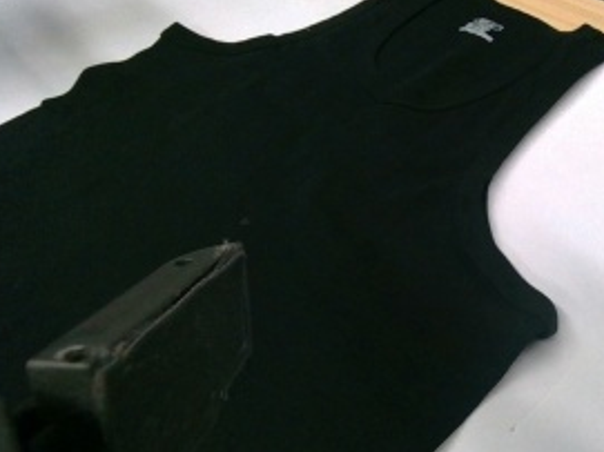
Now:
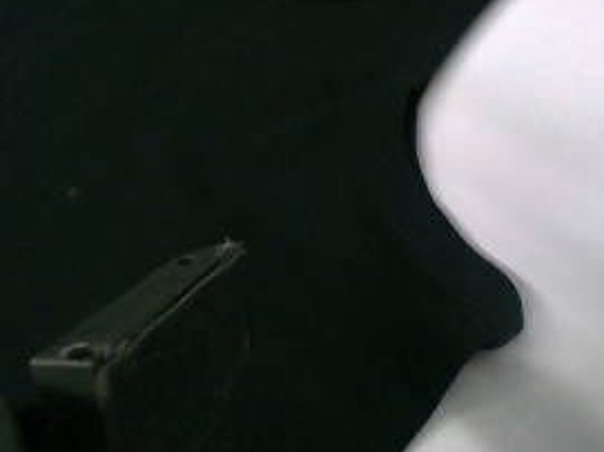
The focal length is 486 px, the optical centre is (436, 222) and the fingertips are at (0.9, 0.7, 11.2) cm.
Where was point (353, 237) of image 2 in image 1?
[448, 268]
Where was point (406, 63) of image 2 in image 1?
[480, 160]
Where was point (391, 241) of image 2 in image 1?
[474, 272]
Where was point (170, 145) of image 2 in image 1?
[314, 197]
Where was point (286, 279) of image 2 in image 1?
[403, 292]
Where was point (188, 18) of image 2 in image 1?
[318, 110]
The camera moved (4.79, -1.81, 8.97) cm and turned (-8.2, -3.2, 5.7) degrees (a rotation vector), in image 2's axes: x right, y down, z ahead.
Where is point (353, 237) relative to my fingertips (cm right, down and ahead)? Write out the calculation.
Match in image 1: (448, 268)
Lens distortion: small
With the camera's turn undone = (448, 268) rotated by (8.2, 3.2, -5.7) degrees = (476, 196)
Shift in x = 476 - 353 = 123 px
Pixels from centre = 476 - 436 = 40 px
Depth = (focal length * move right - pixels from centre * move ahead) / shift = (486 * 4.79 - 40 * 8.97) / 123 = (2327.94 - 358.8) / 123 = 1969.14 / 123 = 16.0 cm
Right of the camera = (x - centre x) * depth / focal length = (353 - 436) * 16.0 / 486 = -2.7 cm
Down from the camera = (y - centre y) * depth / focal length = (237 - 222) * 16.0 / 486 = 0.5 cm
Offset = (right, down, depth) - fingertips = (-2.7, 0.5, 16.0) - (0.9, 0.7, 11.2) = (-3.6, -0.2, 4.8) cm
Between the fingers? no
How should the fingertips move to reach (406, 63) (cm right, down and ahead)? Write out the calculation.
Match in image 1: (480, 160)
Lens distortion: small
With the camera's turn undone = (480, 160) rotated by (8.2, 3.2, -5.7) degrees = (499, 81)
Shift in x = 499 - 406 = 93 px
Pixels from centre = 499 - 436 = 63 px
Depth = (focal length * move right - pixels from centre * move ahead) / shift = (486 * 4.79 - 63 * 8.97) / 93 = (2327.94 - 565.11) / 93 = 1762.83 / 93 = 19.0 cm
Right of the camera = (x - centre x) * depth / focal length = (406 - 436) * 19.0 / 486 = -1.2 cm
Down from the camera = (y - centre y) * depth / focal length = (63 - 222) * 19.0 / 486 = -6.2 cm
Offset = (right, down, depth) - fingertips = (-1.2, -6.2, 19.0) - (0.9, 0.7, 11.2) = (-2.1, -6.9, 7.8) cm
Between the fingers? no
